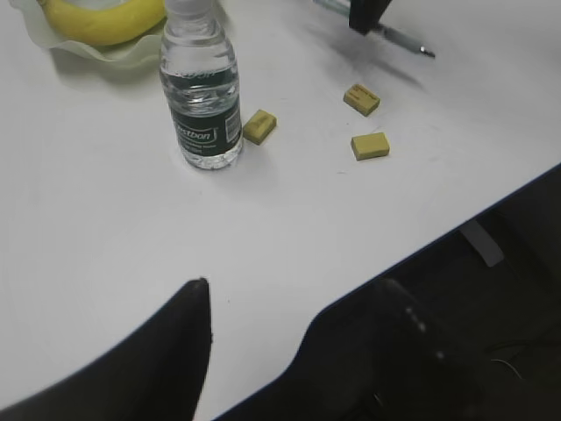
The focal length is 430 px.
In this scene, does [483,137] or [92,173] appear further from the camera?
[483,137]

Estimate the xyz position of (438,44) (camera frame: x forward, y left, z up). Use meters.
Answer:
(0.498, -0.181, 0.172)

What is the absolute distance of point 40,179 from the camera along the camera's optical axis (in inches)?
15.25

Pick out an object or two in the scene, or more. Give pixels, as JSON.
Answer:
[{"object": "water bottle", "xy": [202, 88]}]

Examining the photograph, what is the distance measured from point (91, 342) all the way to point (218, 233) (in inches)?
4.87

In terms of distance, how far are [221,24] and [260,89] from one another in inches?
4.41

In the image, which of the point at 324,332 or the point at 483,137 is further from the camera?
the point at 483,137

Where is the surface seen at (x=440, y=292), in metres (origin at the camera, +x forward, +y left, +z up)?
(1.128, -0.415, -0.256)

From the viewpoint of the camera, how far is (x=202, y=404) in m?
0.301

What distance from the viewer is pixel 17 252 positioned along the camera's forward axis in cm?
35.1

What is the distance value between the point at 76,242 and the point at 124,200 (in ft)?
0.169

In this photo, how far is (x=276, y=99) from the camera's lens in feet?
1.467

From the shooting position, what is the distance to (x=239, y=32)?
0.496m

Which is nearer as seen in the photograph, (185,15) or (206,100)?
(185,15)

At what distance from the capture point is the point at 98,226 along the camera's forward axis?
366 millimetres

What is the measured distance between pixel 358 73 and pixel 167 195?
243 mm

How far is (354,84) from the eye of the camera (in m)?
0.462

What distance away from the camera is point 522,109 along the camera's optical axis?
453 millimetres
